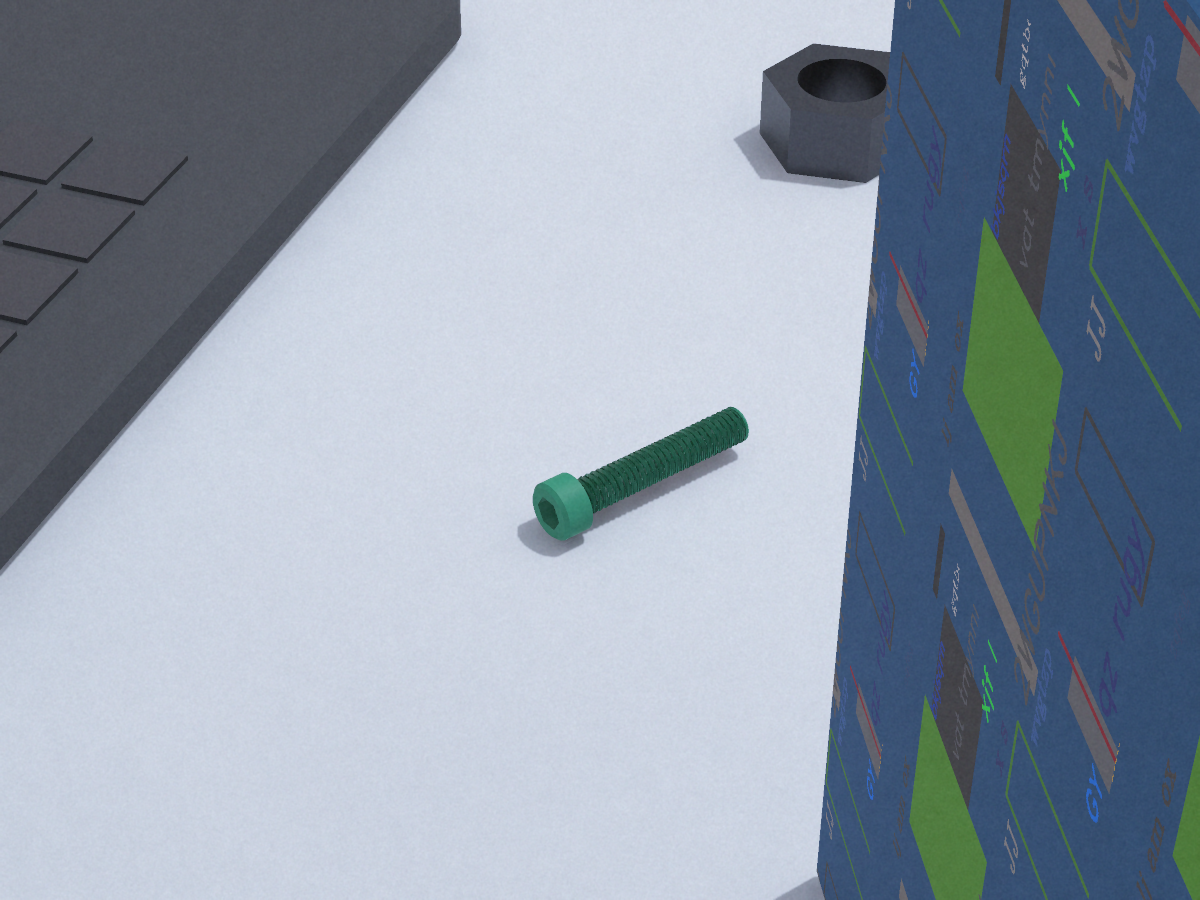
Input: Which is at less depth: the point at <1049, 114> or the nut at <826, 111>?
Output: It's the point at <1049, 114>.
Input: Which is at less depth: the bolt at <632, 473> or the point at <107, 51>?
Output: It's the bolt at <632, 473>.
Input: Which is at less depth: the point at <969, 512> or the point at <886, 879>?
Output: It's the point at <969, 512>.
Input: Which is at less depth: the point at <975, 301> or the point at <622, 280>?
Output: It's the point at <975, 301>.
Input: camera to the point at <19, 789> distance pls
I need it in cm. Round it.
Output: Looks like 31 centimeters.
